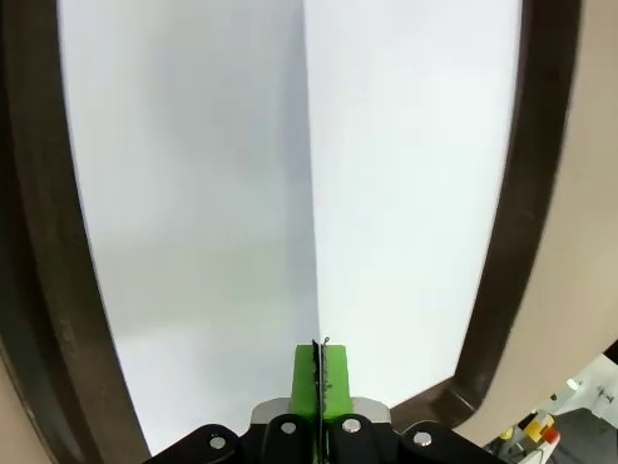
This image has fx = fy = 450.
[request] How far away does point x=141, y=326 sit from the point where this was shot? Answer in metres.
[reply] Roughly 0.176 m.
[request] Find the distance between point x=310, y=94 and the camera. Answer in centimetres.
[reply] Around 17.2 cm.
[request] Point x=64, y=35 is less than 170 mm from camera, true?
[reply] Yes.
